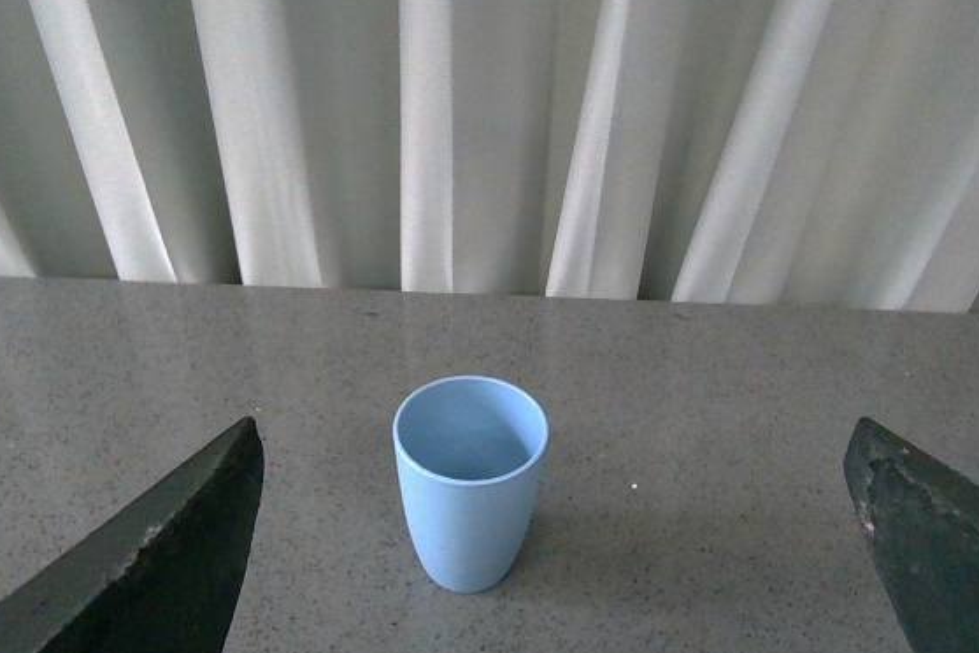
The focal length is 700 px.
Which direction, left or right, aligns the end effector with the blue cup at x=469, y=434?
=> left
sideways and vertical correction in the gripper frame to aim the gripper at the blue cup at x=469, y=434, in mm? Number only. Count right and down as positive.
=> -16, 204
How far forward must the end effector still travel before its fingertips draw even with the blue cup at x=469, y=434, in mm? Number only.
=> 235
